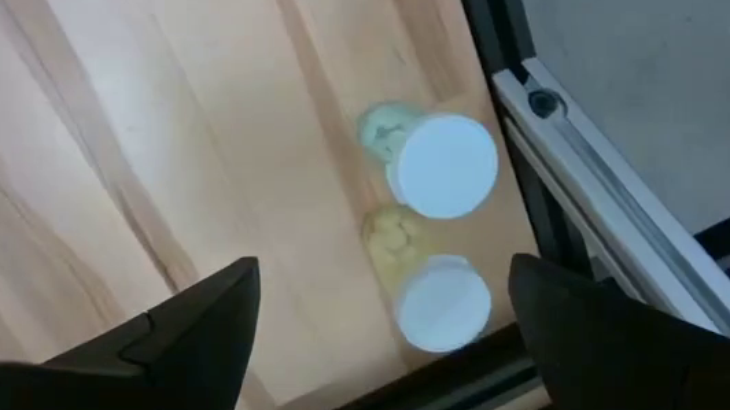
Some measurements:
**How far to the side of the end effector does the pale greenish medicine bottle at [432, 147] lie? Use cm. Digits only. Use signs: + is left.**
-1.0

